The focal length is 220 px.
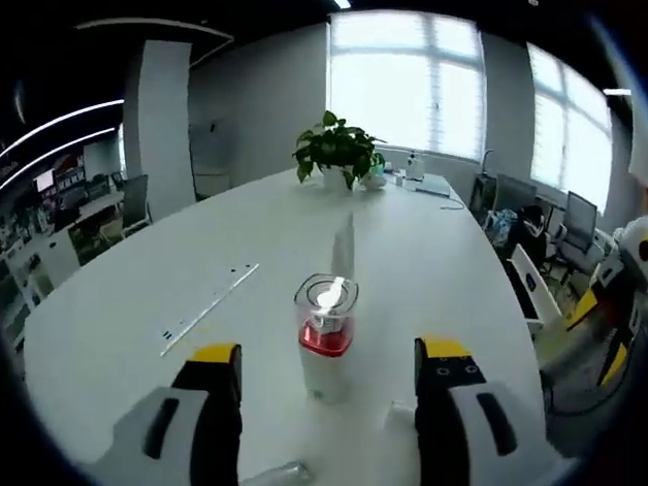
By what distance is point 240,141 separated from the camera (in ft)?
8.628

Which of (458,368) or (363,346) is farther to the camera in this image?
(363,346)

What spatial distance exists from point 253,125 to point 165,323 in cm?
284.4

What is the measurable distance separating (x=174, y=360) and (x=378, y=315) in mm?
323

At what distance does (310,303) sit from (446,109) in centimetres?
245.7

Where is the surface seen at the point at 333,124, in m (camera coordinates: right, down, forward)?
(0.041, -0.523, 0.860)

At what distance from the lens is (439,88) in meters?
1.604

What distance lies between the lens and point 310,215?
71.0cm

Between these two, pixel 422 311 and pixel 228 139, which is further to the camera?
pixel 228 139

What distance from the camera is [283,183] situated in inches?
44.82

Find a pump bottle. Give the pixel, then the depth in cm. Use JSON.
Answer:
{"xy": [326, 335], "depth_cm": 14.5}

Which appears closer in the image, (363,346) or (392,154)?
(363,346)

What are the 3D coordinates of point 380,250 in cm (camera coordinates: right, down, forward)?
(13.4, 1.7, 50.8)

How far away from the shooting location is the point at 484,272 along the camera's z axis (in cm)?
41.1

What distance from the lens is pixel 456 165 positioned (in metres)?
1.861

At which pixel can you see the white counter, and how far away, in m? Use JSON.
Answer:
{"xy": [428, 253], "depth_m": 0.494}

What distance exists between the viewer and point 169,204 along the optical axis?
7.235 ft

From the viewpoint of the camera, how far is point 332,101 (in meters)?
2.075

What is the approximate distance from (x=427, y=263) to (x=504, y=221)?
47.40 inches
